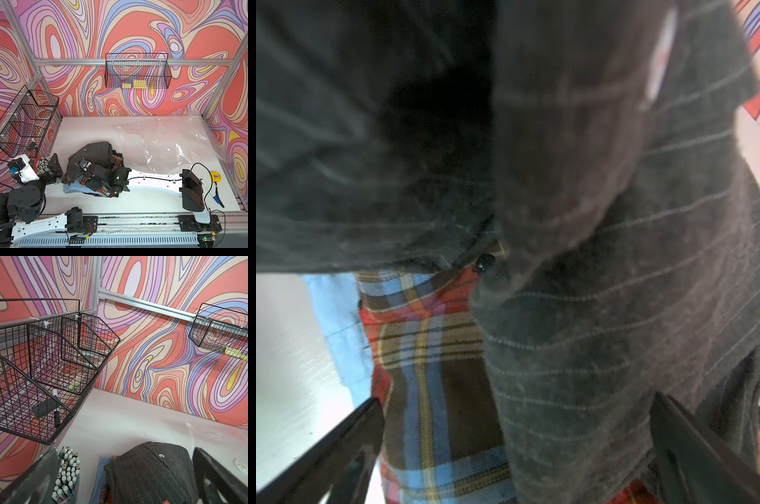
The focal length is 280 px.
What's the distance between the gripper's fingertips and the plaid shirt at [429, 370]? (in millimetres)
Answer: 64
